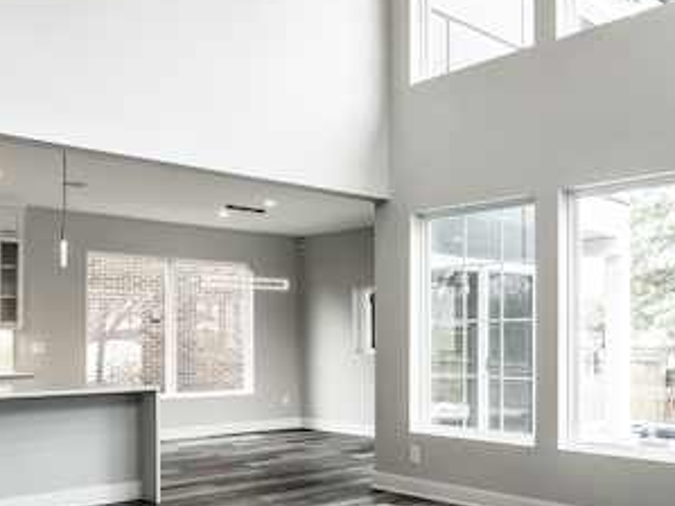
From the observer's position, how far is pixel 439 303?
5.93m

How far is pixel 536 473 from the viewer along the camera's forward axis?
4.96m

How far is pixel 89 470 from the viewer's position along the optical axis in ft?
17.6

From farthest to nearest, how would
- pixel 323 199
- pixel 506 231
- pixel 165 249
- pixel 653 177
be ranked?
pixel 165 249, pixel 323 199, pixel 506 231, pixel 653 177

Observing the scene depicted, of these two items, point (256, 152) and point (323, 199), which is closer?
point (256, 152)

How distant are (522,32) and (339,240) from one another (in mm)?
4482

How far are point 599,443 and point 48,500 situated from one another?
12.4 feet

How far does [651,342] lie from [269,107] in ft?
10.00

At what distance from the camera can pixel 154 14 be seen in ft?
16.5

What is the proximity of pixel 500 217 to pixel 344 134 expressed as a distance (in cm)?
137

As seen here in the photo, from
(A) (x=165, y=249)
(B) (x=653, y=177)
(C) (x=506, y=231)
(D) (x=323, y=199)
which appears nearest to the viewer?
(B) (x=653, y=177)

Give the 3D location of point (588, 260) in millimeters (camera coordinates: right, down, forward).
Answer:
(1667, 65, 5014)

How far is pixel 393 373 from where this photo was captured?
236 inches

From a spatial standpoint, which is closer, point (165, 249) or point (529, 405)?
point (529, 405)

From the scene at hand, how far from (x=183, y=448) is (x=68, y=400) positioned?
2.94m

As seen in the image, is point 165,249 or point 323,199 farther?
point 165,249

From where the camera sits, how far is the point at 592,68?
4.97 meters

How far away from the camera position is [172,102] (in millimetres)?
5040

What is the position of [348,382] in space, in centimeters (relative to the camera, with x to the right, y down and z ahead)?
(14, 167, 947)

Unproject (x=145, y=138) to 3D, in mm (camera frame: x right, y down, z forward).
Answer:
(-1215, -704, 4880)

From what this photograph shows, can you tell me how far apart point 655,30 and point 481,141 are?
1347mm

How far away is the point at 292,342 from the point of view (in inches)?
398

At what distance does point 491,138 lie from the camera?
5.51m
